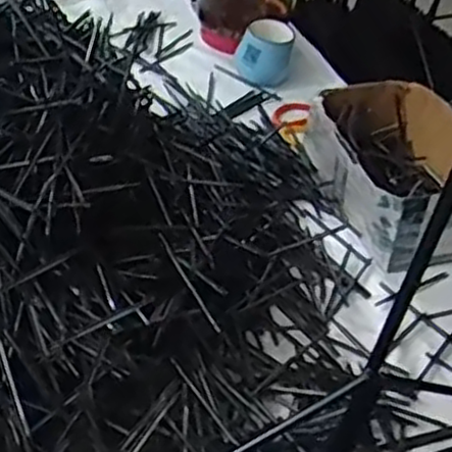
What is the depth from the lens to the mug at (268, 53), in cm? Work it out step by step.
Edges: (265, 18), (265, 88)
Physical span parallel to the image plane ~ 12.2 cm
Apparent span = 88 - 18 = 70 px
Focal length ~ 740 px
Distance from the camera = focal length * physical span / apparent span = 740 * 12.2 / 70 = 129.0 cm
